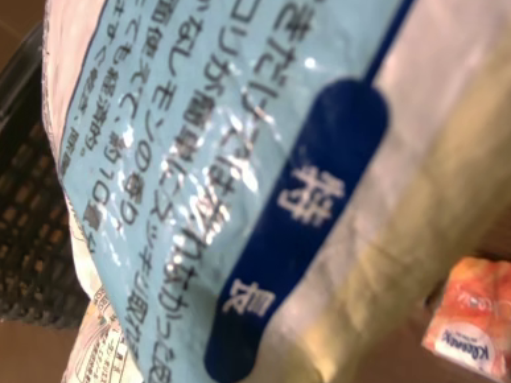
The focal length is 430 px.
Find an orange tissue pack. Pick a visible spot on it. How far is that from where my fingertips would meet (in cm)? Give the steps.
Where the fingertips would meet: pixel (206, 349), depth ≈ 9.5 cm
Orange tissue pack: pixel (485, 316), depth ≈ 27.3 cm
Forward = object depth - fingertip depth = 27.3 - 9.5 = 17.8 cm
Right of the fingertips ≈ 17.9 cm
Down from the fingertips ≈ 4.5 cm
Total distance = √(forward² + right² + down²) = √(17.8² + 17.9² + 4.5²) = 25.6 cm
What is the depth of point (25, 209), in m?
0.514
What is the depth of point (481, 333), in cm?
27.0
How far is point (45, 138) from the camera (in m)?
0.507
